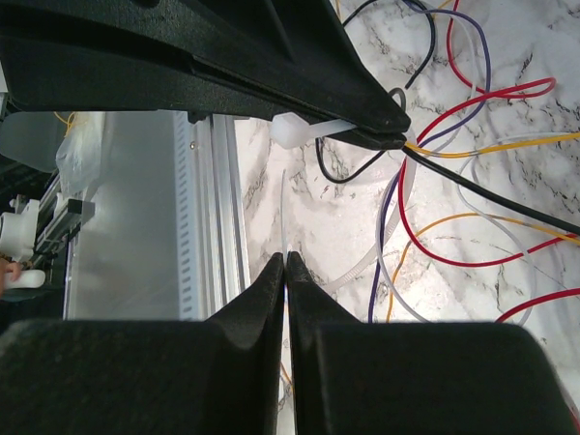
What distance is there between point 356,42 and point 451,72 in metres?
0.091

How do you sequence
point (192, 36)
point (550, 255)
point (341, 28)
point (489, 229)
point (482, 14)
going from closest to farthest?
point (192, 36) < point (341, 28) < point (550, 255) < point (489, 229) < point (482, 14)

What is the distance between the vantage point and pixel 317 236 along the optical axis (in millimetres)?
286

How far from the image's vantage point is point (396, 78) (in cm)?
25.9

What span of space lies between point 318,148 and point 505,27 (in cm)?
14.4

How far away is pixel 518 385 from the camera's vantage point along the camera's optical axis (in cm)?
3.0

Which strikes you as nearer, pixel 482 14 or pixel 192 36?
pixel 192 36

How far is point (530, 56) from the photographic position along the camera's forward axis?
0.200 meters

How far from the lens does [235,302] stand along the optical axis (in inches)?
3.78

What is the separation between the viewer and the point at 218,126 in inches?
16.54

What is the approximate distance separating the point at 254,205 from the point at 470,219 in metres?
0.191

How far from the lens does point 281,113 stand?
4.38 inches

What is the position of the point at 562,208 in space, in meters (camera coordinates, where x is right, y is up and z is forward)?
(0.130, 0.004, 0.178)

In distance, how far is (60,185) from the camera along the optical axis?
2.508 feet

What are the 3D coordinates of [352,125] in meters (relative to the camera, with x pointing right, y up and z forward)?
(0.017, 0.026, 0.105)

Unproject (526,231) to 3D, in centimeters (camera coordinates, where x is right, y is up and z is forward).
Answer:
(11.8, -0.7, 18.7)

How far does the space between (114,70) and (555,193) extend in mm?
196

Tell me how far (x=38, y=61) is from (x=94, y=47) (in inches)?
0.69

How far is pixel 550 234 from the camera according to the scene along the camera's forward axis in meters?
0.178

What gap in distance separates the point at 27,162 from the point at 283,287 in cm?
208.0

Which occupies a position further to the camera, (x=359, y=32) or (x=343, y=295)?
(x=359, y=32)

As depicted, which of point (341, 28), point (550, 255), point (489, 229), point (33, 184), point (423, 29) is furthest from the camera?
point (33, 184)
